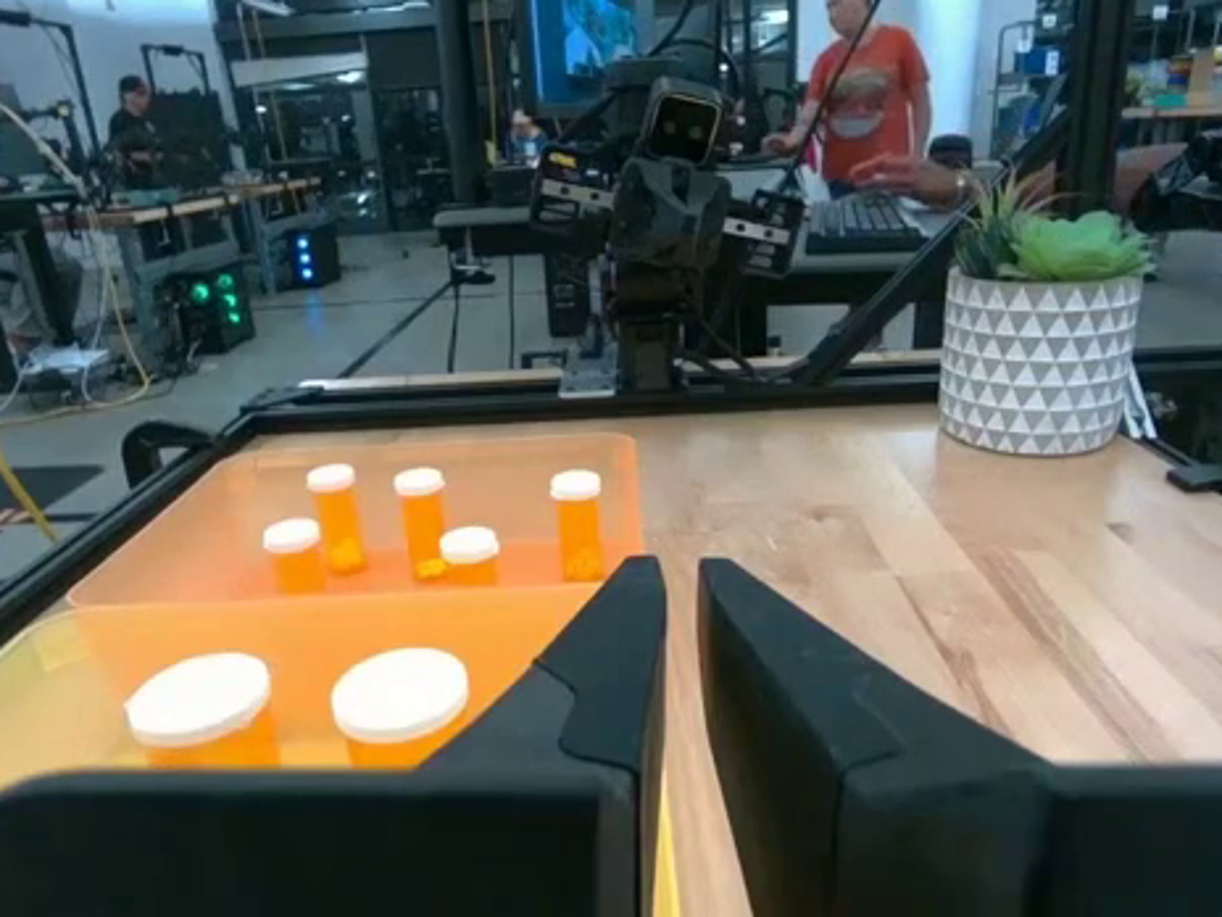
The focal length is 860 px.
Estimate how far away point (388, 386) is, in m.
0.845
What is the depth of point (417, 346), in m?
3.873
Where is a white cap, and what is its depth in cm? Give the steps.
Location: (401, 694)
Edges: (333, 695), (467, 695)
Span in the image = 467 - 333 = 134 px
Actual span ~ 4.4 cm
Depth = focal length * actual span / span in the image = 860 * 4.4 / 134 = 28.2 cm
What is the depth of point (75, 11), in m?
4.500
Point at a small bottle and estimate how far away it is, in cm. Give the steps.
Location: (330, 480)
Edges: (328, 464), (343, 572)
Span in the image = sqrt((343 - 328)**2 + (572 - 464)**2) = 109 px
Actual span ~ 6.6 cm
Depth = focal length * actual span / span in the image = 860 * 6.6 / 109 = 52.1 cm
